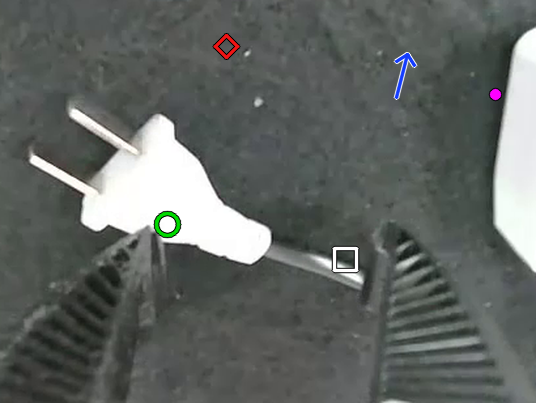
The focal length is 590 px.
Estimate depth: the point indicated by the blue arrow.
Looks like 0.117 m.
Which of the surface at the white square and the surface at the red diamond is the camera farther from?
The surface at the white square sits farther back.
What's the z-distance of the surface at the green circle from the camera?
Maybe 0.119 m.
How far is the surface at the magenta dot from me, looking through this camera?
Approximately 0.127 m.
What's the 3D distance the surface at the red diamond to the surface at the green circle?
It comes to 0.037 m.
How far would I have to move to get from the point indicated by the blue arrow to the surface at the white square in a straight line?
About 0.050 m.
